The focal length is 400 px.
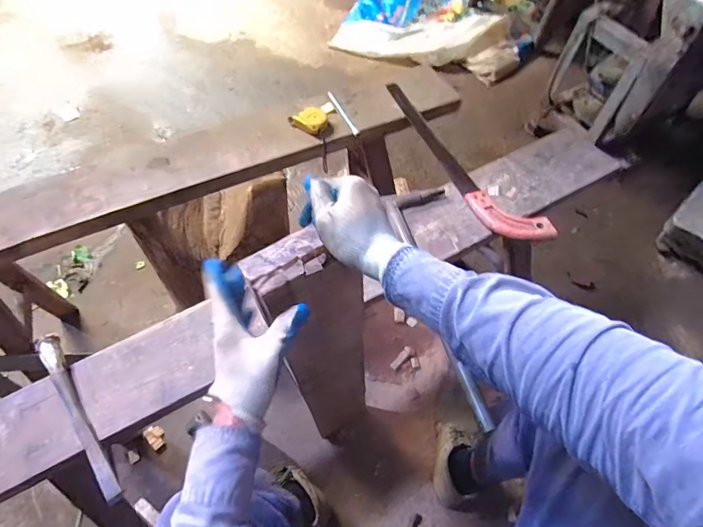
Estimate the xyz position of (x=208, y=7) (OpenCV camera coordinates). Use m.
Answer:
(-0.723, -1.273, 2.139)

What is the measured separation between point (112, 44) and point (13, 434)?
2.13 metres

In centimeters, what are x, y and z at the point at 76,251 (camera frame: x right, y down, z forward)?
(-86.9, -3.3, 126.6)

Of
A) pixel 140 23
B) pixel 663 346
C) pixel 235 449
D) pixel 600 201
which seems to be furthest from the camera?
pixel 140 23

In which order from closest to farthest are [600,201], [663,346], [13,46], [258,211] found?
[663,346] < [258,211] < [600,201] < [13,46]

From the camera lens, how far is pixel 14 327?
0.79m

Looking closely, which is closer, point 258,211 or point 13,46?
point 258,211

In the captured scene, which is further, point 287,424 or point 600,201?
point 600,201

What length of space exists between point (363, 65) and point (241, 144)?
115.1 centimetres

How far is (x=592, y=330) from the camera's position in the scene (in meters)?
0.29

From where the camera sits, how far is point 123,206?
28.67 inches

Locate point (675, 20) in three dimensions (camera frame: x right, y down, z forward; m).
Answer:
(0.745, -0.553, 0.998)

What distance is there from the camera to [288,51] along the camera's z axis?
1894 mm

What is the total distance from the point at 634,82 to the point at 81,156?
5.924ft

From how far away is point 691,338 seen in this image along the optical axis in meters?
1.13

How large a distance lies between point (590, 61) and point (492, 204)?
3.315ft

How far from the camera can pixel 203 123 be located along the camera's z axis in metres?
1.63

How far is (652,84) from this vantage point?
109.1 centimetres

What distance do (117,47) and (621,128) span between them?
2190mm

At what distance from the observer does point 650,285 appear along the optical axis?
1.17 metres

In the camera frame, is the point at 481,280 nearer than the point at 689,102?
Yes

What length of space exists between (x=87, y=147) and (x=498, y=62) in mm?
1600

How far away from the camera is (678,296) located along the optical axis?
114.1cm
